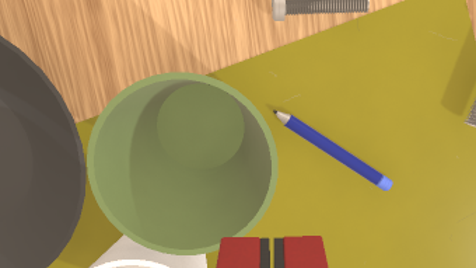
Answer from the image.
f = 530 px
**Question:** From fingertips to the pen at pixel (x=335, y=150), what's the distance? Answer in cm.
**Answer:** 20.2 cm

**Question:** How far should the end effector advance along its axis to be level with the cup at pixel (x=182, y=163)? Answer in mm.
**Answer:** 180 mm

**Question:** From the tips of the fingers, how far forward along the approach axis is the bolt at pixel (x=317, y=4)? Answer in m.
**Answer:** 0.203 m

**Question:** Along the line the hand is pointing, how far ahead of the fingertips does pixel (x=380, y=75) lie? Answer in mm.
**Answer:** 203 mm

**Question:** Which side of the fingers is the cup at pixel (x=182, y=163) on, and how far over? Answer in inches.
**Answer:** left: 2.1 in

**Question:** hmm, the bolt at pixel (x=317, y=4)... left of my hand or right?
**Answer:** right

